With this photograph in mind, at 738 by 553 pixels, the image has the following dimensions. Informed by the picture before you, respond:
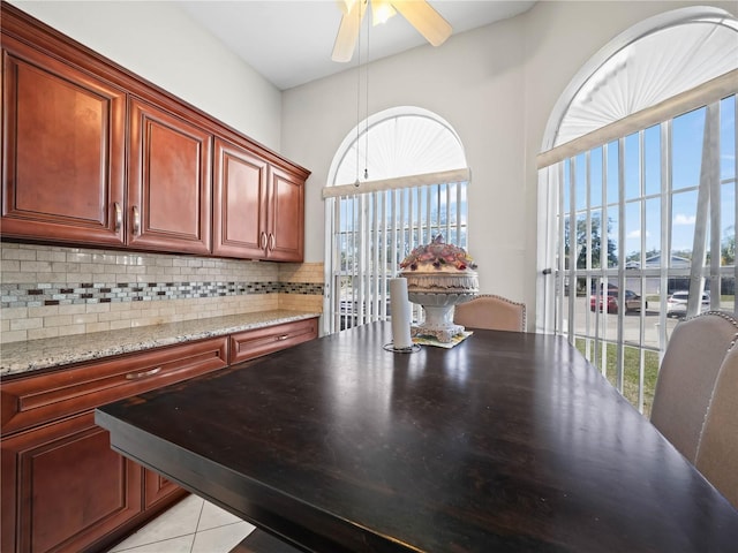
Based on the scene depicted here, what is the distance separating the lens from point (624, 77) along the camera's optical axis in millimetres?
1938

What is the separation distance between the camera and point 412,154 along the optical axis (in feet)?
9.57

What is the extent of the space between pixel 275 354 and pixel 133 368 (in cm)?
90

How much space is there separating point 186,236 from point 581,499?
7.43 feet

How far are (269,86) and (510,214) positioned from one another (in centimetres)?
275

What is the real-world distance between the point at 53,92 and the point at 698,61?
3.16m

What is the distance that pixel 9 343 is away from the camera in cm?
149

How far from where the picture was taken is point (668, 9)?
5.29ft

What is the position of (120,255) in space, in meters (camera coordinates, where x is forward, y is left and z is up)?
(1.95, 1.57, 0.13)

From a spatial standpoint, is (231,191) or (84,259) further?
(231,191)

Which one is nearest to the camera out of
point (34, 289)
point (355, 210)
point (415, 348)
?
point (415, 348)

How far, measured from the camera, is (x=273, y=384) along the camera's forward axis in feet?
2.72

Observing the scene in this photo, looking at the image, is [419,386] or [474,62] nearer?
[419,386]

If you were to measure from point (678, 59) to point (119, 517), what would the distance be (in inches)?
144

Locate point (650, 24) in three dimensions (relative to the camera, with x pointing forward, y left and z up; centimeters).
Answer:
(172, -157, 140)

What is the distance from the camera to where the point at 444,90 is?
2.60 m

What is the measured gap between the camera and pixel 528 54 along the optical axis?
228 cm

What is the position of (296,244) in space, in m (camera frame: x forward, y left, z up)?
(3.12, 0.73, 0.32)

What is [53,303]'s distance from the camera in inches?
65.0

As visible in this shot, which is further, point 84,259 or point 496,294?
point 496,294

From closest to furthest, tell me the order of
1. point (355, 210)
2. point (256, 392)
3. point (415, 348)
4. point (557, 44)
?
1. point (256, 392)
2. point (415, 348)
3. point (557, 44)
4. point (355, 210)

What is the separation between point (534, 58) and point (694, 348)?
2.23m

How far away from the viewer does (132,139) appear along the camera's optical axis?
1716 mm
